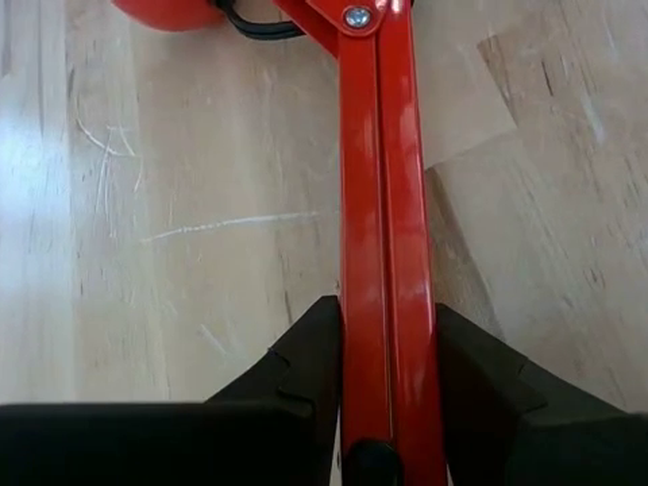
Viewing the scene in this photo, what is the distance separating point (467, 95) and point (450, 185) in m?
0.030

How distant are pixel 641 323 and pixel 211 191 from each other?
0.142m

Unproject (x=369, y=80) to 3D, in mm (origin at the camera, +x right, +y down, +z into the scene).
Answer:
(12, -42, 112)

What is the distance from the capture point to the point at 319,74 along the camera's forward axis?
16.0cm

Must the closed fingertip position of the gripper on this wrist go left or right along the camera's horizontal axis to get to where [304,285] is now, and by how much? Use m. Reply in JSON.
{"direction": "left", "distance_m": 0.022}

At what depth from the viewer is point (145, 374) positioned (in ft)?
0.520

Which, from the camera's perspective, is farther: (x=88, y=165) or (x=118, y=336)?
(x=88, y=165)

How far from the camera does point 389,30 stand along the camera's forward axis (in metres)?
0.117

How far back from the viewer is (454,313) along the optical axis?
0.095 m

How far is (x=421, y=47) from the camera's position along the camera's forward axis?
0.143 meters

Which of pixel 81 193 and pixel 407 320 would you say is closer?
pixel 407 320

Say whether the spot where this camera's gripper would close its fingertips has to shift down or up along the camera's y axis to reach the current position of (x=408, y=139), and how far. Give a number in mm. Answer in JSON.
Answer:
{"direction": "up", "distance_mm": 45}

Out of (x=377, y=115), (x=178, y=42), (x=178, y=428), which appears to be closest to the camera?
(x=178, y=428)

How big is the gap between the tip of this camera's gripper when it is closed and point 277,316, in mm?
44

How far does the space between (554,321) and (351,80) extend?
0.080m

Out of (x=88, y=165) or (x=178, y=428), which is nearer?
(x=178, y=428)

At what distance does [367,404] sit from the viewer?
0.281ft

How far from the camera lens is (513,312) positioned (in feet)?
0.360

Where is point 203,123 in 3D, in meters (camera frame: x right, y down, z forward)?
(-0.049, -0.049, 0.181)

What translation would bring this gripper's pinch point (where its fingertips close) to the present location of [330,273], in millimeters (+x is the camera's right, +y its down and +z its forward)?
(-14, -11, 28)

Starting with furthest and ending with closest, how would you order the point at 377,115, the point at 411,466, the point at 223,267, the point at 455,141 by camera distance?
the point at 223,267 → the point at 455,141 → the point at 377,115 → the point at 411,466

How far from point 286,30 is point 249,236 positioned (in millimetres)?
78

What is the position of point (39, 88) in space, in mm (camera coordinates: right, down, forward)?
(-155, -85, 246)

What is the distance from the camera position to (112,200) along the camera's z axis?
193mm

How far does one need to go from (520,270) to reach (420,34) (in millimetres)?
86

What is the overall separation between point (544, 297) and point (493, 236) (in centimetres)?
2.1

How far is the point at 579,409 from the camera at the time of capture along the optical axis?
0.056 metres
